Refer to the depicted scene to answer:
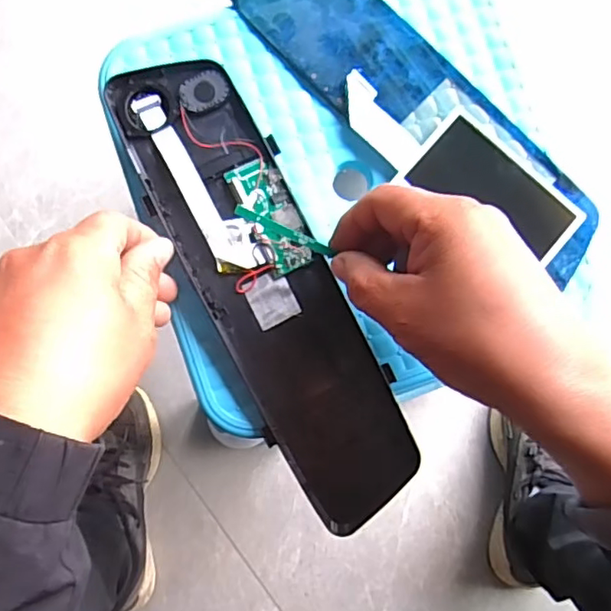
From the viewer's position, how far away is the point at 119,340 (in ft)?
0.81

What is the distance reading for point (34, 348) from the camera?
0.740 feet

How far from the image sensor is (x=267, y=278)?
33.8cm

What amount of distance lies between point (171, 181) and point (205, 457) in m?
0.54

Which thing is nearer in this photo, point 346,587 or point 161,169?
point 161,169

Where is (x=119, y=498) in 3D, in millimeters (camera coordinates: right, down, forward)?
(-224, 233, 689)

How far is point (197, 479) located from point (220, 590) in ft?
0.50

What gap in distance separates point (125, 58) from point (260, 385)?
21.8 cm

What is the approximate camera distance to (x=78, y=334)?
0.774ft

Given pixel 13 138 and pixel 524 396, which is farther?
pixel 13 138

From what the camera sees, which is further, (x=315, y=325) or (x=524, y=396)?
(x=315, y=325)

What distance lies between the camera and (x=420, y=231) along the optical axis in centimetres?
25.4

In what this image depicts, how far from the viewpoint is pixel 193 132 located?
1.084 ft

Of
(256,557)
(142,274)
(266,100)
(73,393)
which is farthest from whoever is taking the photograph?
(256,557)

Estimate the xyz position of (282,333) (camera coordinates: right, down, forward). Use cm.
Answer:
(-1.3, 1.7, 34.1)

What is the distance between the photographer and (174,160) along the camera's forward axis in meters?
0.33

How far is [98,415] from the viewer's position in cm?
23.7

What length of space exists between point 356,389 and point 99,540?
43.1cm

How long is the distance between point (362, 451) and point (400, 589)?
0.55 metres

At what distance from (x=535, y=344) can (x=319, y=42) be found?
0.24 meters

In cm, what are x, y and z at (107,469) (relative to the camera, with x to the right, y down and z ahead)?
(-24.3, 20.1, 70.2)

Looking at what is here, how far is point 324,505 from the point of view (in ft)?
1.11

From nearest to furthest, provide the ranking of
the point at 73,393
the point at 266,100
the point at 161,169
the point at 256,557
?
1. the point at 73,393
2. the point at 161,169
3. the point at 266,100
4. the point at 256,557
